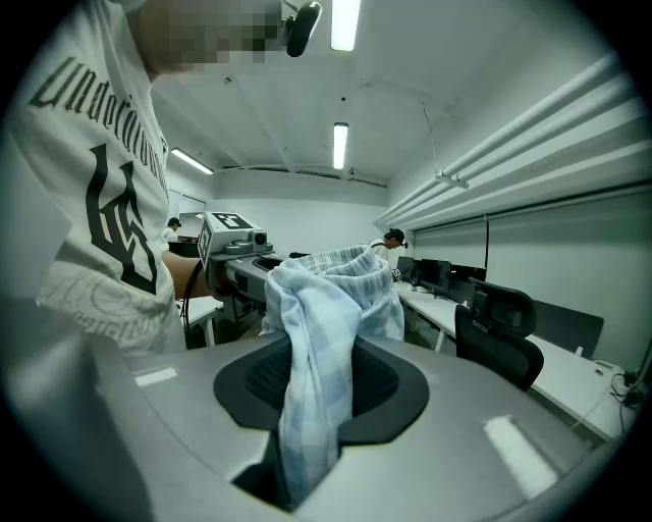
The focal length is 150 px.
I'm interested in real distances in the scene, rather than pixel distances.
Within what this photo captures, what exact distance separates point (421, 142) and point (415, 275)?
2.360 meters

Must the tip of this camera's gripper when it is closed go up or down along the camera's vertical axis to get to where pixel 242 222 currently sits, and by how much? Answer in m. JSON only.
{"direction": "up", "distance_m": 0.107}

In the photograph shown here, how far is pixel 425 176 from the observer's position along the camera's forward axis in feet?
7.175

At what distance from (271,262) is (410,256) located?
3378mm

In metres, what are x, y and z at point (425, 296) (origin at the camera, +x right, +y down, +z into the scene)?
(1.229, 0.486, 1.709)

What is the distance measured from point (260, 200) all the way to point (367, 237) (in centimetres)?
314.0

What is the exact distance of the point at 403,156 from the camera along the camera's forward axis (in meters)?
2.670

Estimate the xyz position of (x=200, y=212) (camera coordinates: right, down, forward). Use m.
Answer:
(-3.680, -1.300, 3.656)

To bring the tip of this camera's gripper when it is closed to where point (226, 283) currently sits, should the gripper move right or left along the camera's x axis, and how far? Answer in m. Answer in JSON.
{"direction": "left", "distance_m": 0.128}

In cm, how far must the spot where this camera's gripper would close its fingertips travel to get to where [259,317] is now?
270.6

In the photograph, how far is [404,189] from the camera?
9.695 ft

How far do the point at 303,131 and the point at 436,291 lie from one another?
135.25 inches

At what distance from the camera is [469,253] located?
155.8 centimetres

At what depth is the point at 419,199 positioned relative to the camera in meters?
1.917

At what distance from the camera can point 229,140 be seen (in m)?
2.688

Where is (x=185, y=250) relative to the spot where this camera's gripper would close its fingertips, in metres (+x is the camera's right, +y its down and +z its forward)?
(-1.423, -0.124, 1.139)

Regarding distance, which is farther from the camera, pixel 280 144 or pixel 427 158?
pixel 280 144

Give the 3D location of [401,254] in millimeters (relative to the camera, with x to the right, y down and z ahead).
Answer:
(1649, -64, 3198)

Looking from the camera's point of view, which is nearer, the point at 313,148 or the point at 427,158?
the point at 427,158

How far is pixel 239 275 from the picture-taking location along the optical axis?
6.14 inches

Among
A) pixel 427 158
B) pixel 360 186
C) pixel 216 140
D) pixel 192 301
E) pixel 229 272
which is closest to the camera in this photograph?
pixel 229 272

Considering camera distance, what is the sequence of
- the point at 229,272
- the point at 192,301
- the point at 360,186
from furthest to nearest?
the point at 360,186 > the point at 192,301 > the point at 229,272

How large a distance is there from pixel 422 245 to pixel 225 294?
324.1cm

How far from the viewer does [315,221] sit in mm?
4008

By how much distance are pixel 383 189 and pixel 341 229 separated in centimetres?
174.2

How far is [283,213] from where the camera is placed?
4.010 meters

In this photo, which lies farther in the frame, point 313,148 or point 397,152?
point 313,148
